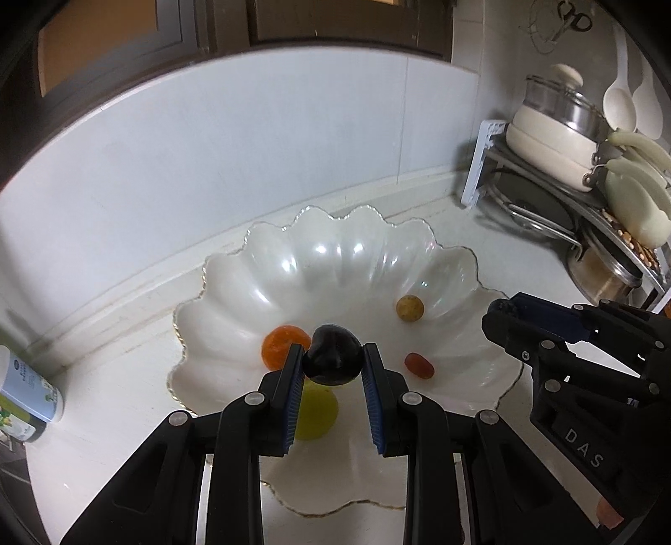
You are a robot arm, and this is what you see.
> Between the point at (301, 415) and the point at (160, 291), what's the distance?
A: 14.2 cm
B: 22.3 cm
B
> depth of the point at (164, 273) relative to the point at (235, 104), how much more
A: 7.0 cm
B: 3.5 cm
A
> How far does the point at (331, 291) lie from the point of view of this shot?
A: 50.4 cm
B: 15.7 cm
C: 28.2 cm
C
> Depth to the point at (160, 291), please.
A: 25.7 cm
B: 15.7 cm
C: 9.6 cm
A
> Out of the point at (301, 415) and the point at (124, 316), which is closer in?
A: the point at (124, 316)
B: the point at (301, 415)
B
> Any idea how far the point at (508, 374) is from the point at (331, 291)?
A: 19.5 cm
B: 9.2 cm
A
> How far would I have to move to get from the point at (164, 273) to the point at (124, 316) in a straight line?
A: 4.6 cm
B: 26.5 cm
C: 14.7 cm
D: 8.2 cm
D
